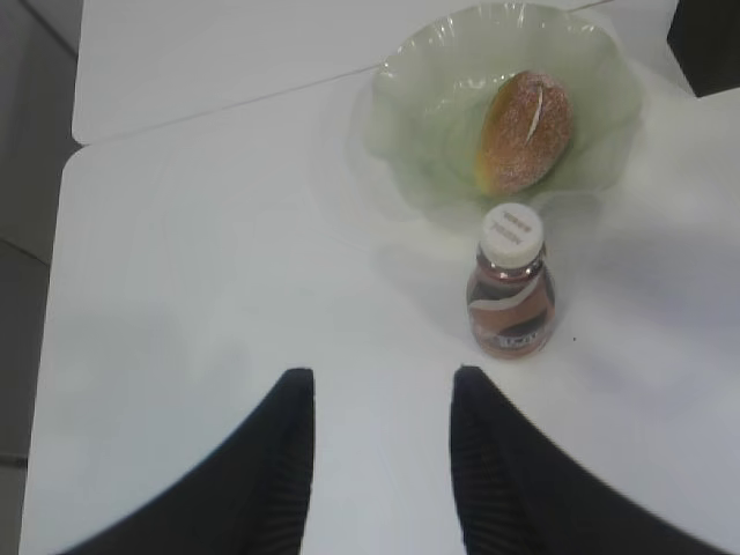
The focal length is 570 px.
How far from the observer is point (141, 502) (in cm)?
44.5

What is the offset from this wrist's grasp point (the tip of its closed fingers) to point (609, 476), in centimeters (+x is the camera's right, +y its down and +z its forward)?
(15.7, 11.3, 26.1)

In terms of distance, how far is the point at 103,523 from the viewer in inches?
17.49

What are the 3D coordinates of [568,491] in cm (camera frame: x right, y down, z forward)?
(2.6, 3.0, 7.5)

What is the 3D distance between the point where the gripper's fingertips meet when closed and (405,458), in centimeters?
31.6

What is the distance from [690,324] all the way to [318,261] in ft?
0.958

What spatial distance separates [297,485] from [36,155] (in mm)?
1277

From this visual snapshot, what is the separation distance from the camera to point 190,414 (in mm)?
465

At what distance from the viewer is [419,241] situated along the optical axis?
19.11 inches

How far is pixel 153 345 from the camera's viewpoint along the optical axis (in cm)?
50.0

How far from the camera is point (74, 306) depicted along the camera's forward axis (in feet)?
1.756

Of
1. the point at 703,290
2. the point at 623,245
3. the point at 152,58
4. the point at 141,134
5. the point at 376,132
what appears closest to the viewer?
the point at 703,290

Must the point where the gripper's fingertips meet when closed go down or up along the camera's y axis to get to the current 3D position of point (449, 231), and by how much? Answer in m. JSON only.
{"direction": "up", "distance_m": 0.055}

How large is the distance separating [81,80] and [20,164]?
57.6cm

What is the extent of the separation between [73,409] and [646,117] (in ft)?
1.805

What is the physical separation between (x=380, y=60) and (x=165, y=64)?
25.2 centimetres

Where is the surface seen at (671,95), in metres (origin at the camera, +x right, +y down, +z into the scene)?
(0.258, -0.141, 0.494)

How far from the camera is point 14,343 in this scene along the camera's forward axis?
1.079m

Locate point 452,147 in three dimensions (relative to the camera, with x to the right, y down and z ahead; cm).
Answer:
(7.4, -10.1, 51.6)

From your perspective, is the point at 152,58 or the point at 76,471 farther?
the point at 152,58

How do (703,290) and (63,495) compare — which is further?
(63,495)

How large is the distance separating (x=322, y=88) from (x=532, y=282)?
0.351m

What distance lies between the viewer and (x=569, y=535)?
6.4cm

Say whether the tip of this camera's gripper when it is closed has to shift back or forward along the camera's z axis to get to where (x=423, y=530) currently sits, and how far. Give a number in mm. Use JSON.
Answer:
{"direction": "forward", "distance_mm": 272}

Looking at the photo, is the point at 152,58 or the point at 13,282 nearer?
the point at 152,58

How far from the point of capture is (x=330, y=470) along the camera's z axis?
1.387ft

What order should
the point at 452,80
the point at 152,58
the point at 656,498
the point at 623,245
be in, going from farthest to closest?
the point at 152,58 > the point at 452,80 > the point at 623,245 > the point at 656,498
